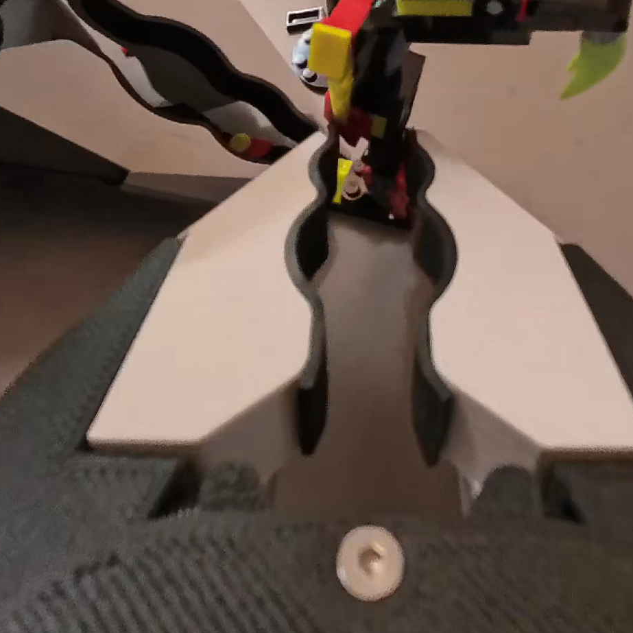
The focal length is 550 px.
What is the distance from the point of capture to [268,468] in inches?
3.19

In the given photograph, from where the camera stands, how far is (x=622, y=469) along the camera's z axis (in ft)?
0.212

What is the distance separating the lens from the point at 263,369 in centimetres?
7.7

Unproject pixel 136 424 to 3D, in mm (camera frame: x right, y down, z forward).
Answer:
(-21, 11, 73)

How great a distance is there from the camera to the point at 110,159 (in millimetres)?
148

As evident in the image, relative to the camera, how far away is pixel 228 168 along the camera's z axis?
0.162m

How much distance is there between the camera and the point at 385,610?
0.055 m

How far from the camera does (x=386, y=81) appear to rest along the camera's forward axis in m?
0.114

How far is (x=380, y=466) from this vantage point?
0.565ft

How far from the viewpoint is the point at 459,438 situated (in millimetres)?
76
